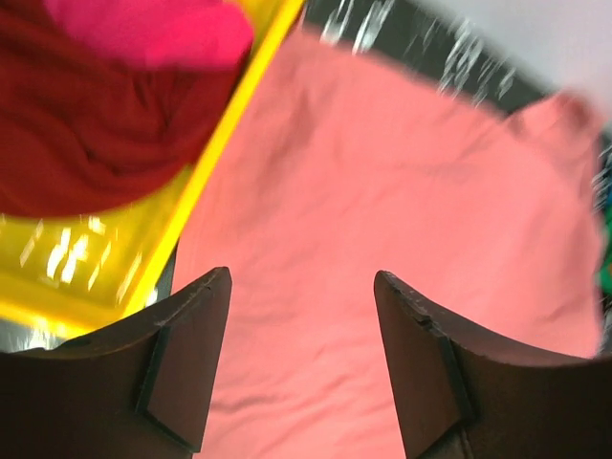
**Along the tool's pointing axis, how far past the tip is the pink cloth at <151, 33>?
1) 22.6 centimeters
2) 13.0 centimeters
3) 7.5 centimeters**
1

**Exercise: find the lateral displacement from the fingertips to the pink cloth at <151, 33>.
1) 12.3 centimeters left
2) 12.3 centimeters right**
1

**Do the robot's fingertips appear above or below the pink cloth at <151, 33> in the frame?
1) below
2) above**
1

